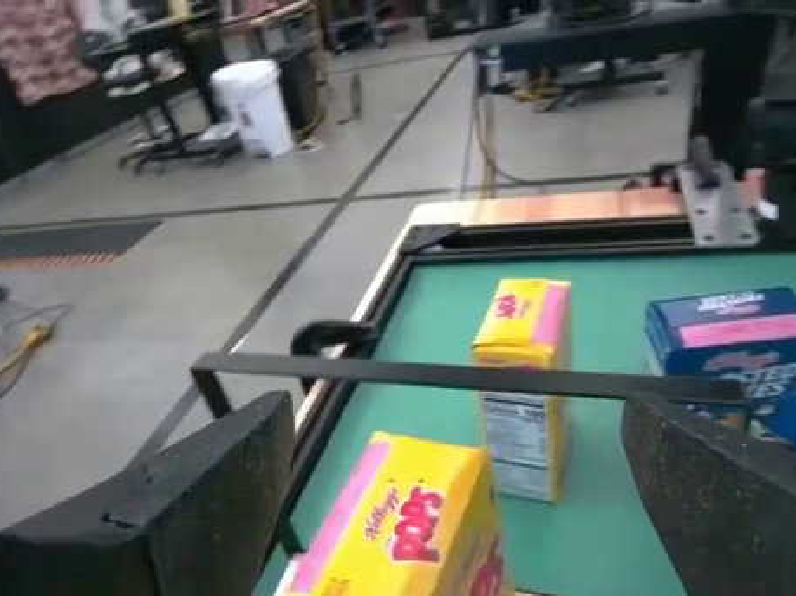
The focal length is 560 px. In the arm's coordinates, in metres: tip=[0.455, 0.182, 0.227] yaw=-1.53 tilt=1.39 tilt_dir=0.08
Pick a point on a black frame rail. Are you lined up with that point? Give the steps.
Black frame rail: at (455, 375)
Where the gripper would land, going straight down: below the image
Gap right in the image ≈ -0.004 m
Gap up in the image ≈ 0.070 m
Image right, in the arm's axes = (cos(yaw), sin(yaw)) = (cos(-1.53), sin(-1.53)) = (0.041, -0.999)
Image up, in the arm's axes = (-sin(yaw), cos(yaw)) = (0.999, 0.041)
Move = gap right · image right + gap up · image up = -0.004 · (0.041, -0.999) + 0.070 · (0.999, 0.041) = (0.070, 0.007) m
New position = tip + move = (0.455, 0.182) + (0.070, 0.007) = (0.525, 0.189) m
Length of the move = √(0.070² + 0.007²) = 0.070 m
Lined up (within 0.02 m)? 0.070 ≥ 0.02, so no
